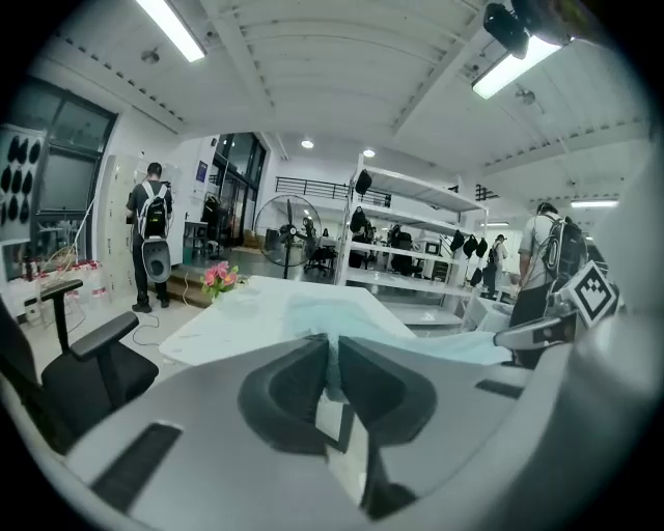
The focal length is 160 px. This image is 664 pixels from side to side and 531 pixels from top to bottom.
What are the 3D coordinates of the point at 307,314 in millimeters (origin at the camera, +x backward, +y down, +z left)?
(-533, 187, 83)

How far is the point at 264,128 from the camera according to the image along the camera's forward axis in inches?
73.70

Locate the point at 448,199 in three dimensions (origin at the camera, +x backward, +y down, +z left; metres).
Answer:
(-1.756, -0.847, -1.595)

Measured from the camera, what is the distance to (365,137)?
1940 millimetres

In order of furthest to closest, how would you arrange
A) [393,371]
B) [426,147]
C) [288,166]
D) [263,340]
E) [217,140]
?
1. [288,166]
2. [217,140]
3. [426,147]
4. [263,340]
5. [393,371]

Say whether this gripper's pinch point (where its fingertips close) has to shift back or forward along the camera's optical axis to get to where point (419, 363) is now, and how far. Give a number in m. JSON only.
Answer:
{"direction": "back", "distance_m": 0.046}

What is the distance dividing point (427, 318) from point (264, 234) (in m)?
2.335

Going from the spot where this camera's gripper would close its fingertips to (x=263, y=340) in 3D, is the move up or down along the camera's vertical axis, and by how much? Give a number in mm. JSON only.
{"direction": "down", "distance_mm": 145}

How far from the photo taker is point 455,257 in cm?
216.0

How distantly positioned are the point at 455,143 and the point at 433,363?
314.7cm

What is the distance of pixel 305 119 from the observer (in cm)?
181.8

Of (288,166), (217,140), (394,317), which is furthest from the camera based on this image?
(288,166)

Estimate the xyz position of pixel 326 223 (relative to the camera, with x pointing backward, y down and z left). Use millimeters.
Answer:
(-7014, -1754, 225)

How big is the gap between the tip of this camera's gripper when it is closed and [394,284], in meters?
1.775

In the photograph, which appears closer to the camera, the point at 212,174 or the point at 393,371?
the point at 393,371

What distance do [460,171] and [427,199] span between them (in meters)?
1.071

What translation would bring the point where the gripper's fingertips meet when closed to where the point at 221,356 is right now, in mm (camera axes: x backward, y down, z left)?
(-152, 146, 239)

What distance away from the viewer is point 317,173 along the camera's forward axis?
6.755 meters

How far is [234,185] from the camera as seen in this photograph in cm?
444.1

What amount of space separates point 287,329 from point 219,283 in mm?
241

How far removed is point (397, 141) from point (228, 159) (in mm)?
4680

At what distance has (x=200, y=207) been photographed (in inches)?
113.19

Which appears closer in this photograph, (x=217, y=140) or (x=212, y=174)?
(x=217, y=140)

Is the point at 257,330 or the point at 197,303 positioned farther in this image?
the point at 197,303

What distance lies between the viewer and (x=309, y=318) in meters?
0.506

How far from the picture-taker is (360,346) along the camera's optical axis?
89 millimetres

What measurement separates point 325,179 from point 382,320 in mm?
7477
